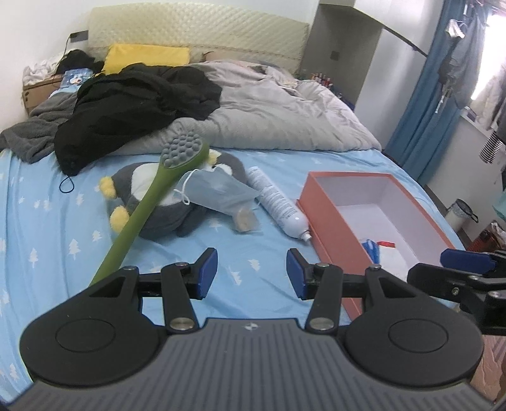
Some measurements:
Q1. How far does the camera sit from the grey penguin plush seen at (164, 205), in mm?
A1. 418 millimetres

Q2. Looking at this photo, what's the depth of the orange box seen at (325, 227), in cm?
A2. 47.4 centimetres

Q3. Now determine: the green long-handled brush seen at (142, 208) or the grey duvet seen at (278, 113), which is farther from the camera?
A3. The grey duvet

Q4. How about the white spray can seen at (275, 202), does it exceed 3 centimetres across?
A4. Yep

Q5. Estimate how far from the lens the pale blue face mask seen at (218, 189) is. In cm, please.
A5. 47.0 centimetres

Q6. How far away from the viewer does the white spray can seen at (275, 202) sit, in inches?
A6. 21.3 inches

